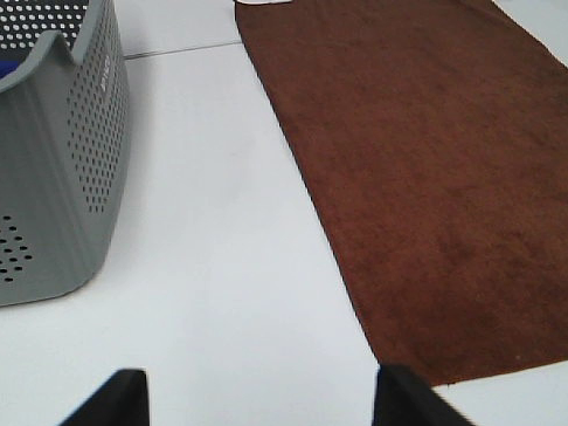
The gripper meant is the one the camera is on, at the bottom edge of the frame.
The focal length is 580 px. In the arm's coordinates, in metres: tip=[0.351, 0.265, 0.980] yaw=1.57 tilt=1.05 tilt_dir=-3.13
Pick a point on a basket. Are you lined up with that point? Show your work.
Basket: at (5, 176)
Going straight down, the gripper lands: below the image
Offset right in the image ≈ -0.151 m
Offset up in the image ≈ 0.205 m
Image right, in the arm's axes = (cos(yaw), sin(yaw)) = (cos(1.57), sin(1.57)) = (0.001, 1.000)
Image up, in the arm's axes = (-sin(yaw), cos(yaw)) = (-1.000, 0.001)
Move = offset right × image right + offset up × image up = -0.151 × (0.001, 1.000) + 0.205 × (-1.000, 0.001) = (-0.205, -0.151) m
Goal = tip + move = (0.351, 0.265) + (-0.205, -0.151) = (0.146, 0.114) m
Distance to move = √((-0.205)² + (-0.151)²) = 0.255 m
Lined up (within 0.02 m)? 0.255 ≥ 0.02, so no
